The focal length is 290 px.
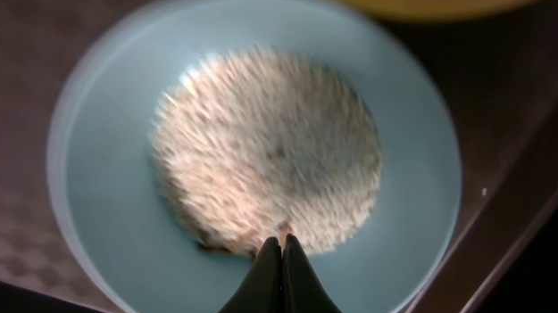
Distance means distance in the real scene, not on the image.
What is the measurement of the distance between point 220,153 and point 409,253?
0.091m

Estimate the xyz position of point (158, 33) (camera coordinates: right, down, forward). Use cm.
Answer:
(-4.3, -4.4, 10.2)

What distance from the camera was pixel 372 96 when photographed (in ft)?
0.370

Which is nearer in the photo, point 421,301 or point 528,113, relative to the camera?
point 528,113

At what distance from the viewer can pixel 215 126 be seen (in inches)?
4.62

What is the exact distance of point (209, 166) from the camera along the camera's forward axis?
0.400 feet

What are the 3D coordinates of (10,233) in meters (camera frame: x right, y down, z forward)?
(-0.136, 0.039, 0.145)

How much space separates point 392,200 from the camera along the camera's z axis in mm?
124

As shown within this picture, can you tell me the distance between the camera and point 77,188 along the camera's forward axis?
0.114 m

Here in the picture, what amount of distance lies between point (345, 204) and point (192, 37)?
91 millimetres

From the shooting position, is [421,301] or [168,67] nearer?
[168,67]

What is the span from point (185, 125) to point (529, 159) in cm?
14.6

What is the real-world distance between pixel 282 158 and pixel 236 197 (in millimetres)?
27

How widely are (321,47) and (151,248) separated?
0.109 metres

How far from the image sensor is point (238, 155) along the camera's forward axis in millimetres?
120

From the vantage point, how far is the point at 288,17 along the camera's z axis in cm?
9.9

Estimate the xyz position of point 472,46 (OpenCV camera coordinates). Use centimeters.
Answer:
(7.5, -4.3, 11.1)

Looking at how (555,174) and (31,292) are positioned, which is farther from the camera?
(31,292)

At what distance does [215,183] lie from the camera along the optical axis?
0.124 meters

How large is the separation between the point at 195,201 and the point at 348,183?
0.067 meters

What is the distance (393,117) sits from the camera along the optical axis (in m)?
0.113
